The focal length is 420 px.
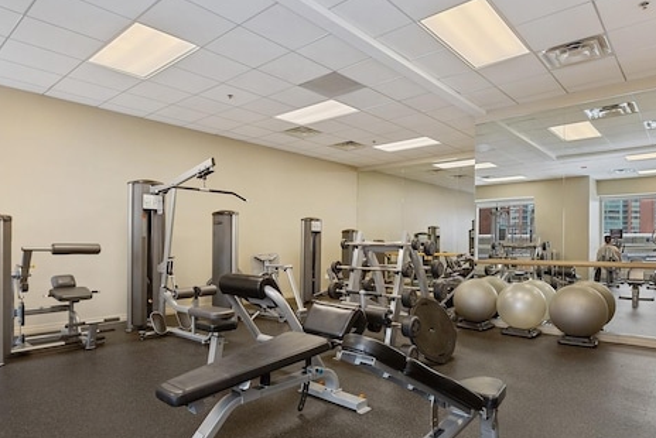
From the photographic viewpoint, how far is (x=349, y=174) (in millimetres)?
8782

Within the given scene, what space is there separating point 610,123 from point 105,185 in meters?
6.19

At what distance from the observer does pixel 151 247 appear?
194 inches

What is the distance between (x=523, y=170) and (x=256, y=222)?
4.17 meters

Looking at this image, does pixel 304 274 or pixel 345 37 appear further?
pixel 304 274

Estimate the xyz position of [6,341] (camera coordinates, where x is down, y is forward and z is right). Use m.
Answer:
(1.06, 3.68, -2.75)

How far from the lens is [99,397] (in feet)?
9.23

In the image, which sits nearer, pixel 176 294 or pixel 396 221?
pixel 176 294

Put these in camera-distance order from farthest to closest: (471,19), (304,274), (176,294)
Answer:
(304,274)
(176,294)
(471,19)

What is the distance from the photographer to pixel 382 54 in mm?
3609

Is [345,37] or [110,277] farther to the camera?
[110,277]

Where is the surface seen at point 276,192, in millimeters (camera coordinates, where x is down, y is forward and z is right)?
(-439, 7249, -870)

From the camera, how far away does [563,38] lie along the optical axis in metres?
3.32

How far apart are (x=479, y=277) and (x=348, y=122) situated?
2743 mm

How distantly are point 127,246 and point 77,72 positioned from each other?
6.23 feet

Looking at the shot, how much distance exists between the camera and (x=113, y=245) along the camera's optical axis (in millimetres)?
5347

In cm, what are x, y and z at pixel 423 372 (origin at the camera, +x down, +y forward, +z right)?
(58, 152, 36)

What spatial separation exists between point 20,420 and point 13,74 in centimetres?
341

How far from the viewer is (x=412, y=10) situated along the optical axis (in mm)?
3024

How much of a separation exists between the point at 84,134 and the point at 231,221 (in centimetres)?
197

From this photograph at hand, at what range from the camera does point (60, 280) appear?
166 inches

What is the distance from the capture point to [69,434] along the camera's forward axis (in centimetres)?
228

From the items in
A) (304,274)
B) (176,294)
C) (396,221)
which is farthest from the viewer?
(396,221)
